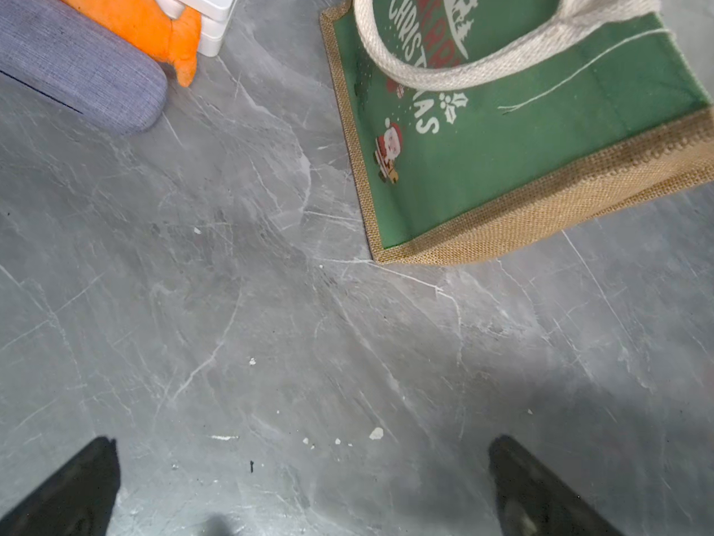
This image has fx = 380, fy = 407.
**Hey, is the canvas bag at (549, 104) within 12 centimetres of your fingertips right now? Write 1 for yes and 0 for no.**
0

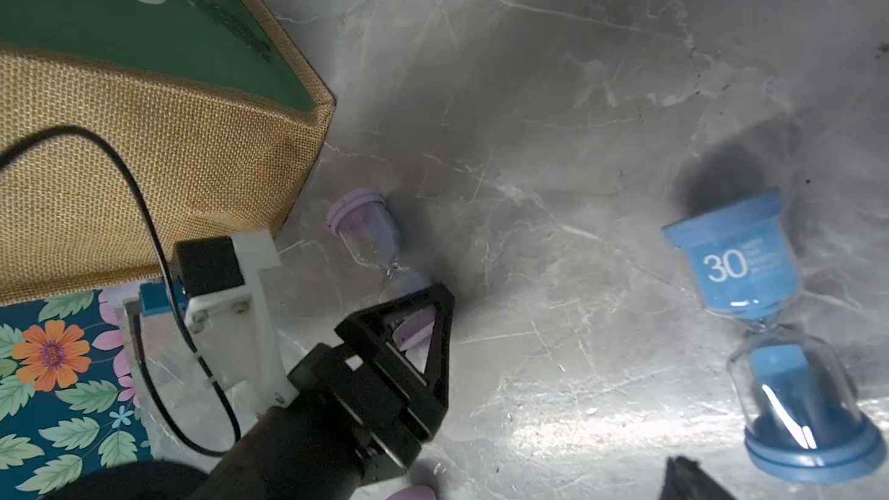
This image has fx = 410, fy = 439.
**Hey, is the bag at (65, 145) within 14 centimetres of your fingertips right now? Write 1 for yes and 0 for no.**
0

